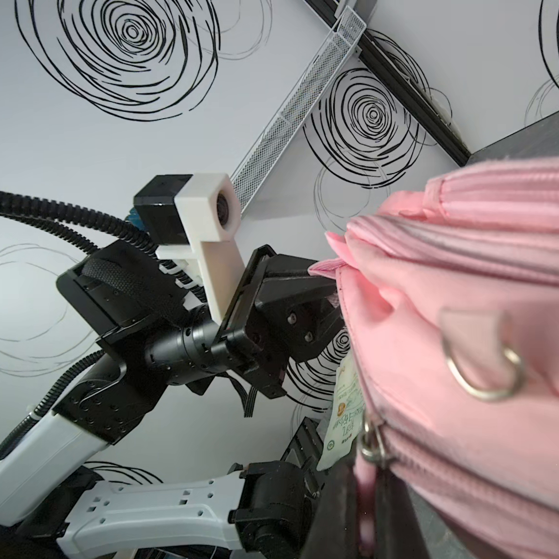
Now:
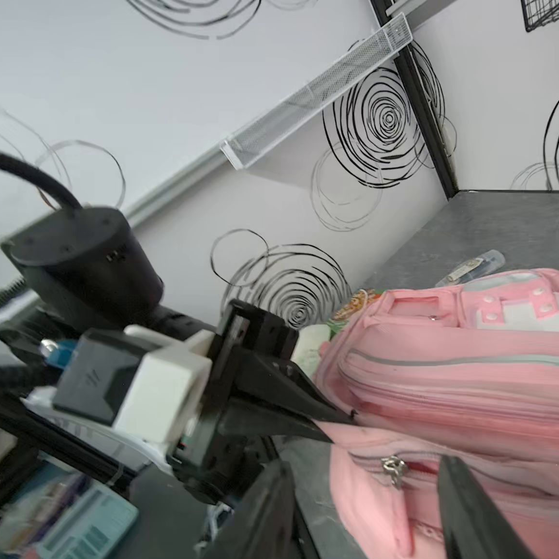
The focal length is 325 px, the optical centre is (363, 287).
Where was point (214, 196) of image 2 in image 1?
hidden
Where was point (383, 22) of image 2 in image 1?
[335, 27]
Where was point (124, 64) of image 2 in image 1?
[117, 166]
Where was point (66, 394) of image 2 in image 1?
moved
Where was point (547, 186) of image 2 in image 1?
out of view
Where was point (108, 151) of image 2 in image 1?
hidden
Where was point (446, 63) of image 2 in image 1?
[410, 33]
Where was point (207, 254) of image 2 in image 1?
hidden
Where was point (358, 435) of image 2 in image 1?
moved
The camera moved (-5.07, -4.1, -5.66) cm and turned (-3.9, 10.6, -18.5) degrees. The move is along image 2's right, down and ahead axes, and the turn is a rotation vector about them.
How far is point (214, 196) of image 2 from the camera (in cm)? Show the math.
In image 1: hidden, so can't triangulate
Depth ≈ 66.2 cm
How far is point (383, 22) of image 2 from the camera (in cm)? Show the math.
In image 1: (335, 27)
Lens distortion: small, but non-square pixels can throw off triangulation
Depth ≈ 73.5 cm
